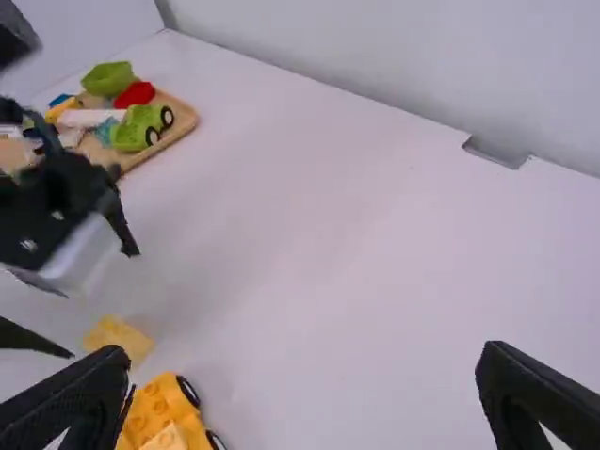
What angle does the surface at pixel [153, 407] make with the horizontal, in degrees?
Around 6°

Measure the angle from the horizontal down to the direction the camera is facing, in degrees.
Around 48°

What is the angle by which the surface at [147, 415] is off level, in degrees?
Around 3°

